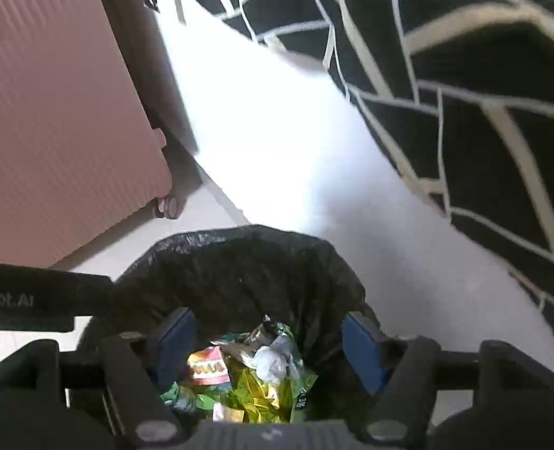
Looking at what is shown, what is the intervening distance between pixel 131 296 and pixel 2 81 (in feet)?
1.318

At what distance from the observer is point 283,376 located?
435mm

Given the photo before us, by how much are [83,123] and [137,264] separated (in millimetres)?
377

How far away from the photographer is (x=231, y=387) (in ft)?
1.446

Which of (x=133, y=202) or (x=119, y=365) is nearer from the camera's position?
(x=119, y=365)

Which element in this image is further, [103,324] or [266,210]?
[266,210]

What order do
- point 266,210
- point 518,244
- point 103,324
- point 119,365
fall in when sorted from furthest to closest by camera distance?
1. point 266,210
2. point 103,324
3. point 518,244
4. point 119,365

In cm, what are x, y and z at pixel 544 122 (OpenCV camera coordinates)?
(11.7, -4.5, 14.0)

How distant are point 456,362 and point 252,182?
59.2cm

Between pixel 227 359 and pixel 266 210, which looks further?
pixel 266 210

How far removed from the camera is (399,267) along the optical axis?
0.401 metres

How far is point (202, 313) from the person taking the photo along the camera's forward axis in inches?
18.26

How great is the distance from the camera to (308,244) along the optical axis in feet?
1.225

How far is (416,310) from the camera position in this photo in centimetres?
41.6

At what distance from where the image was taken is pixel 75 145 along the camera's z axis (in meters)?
0.637

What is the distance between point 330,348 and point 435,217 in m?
0.186

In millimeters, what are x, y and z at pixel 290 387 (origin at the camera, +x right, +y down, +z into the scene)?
(15, 186, 428)

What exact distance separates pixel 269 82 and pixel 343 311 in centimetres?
25.4

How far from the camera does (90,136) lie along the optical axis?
644mm

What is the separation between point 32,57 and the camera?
47.4 cm

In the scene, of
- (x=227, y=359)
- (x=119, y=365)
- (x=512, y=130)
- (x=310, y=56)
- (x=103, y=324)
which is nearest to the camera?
(x=119, y=365)

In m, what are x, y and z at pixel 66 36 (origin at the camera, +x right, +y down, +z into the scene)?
(-0.319, -0.285, 0.489)

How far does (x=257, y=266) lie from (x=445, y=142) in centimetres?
25.7
